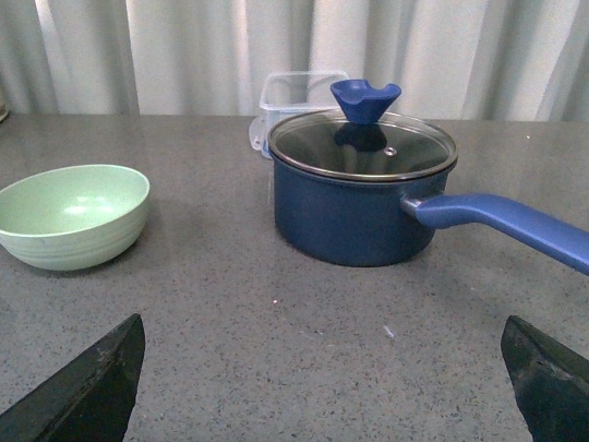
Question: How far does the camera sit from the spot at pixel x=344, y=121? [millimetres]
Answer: About 425 millimetres.

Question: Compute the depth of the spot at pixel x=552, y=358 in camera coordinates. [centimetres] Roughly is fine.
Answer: About 8 centimetres.

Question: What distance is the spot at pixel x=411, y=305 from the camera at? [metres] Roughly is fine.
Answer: About 0.35 metres.

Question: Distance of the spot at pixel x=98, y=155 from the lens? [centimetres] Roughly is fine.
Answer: About 61 centimetres.

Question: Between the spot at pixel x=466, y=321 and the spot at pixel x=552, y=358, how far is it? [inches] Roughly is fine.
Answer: About 10 inches.

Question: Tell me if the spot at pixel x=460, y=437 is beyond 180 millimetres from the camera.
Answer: Yes.

